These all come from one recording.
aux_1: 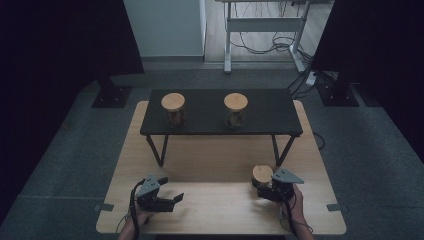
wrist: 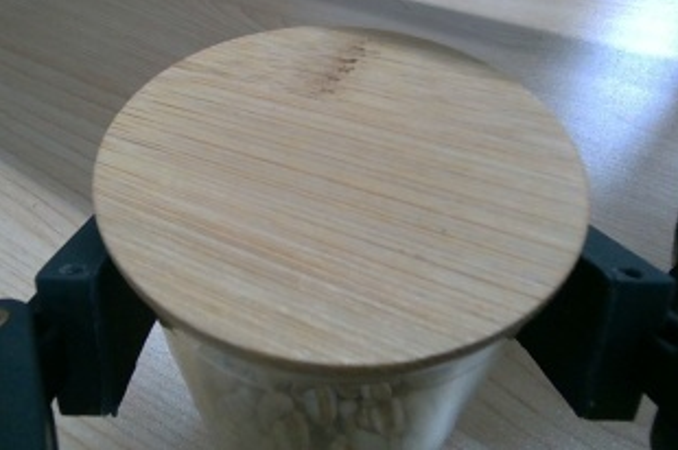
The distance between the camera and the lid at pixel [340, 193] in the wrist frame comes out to 5.4cm.
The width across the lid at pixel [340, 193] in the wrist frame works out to 5.5cm.
